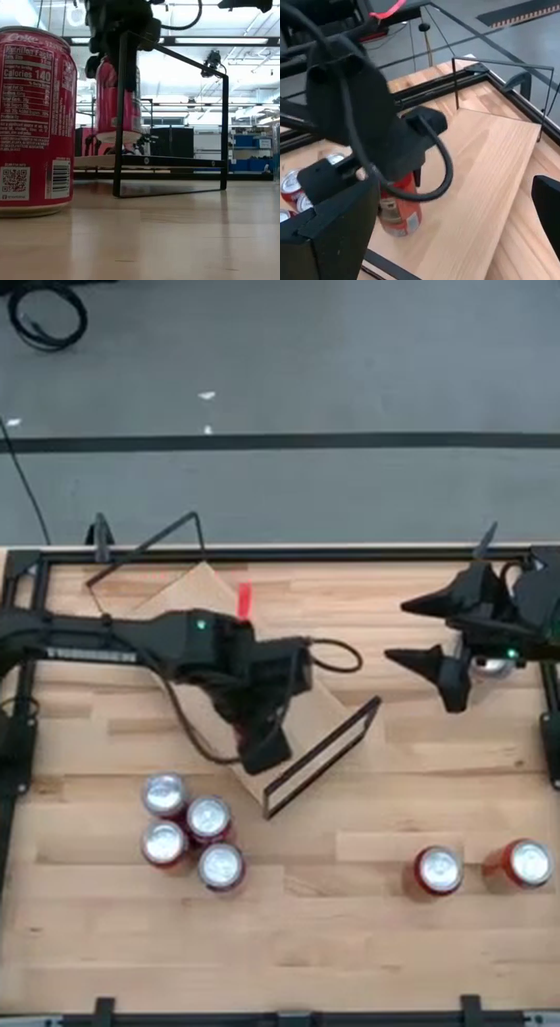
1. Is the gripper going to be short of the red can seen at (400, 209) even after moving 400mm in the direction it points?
no
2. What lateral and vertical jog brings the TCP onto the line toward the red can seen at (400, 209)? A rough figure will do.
58mm left; 148mm down
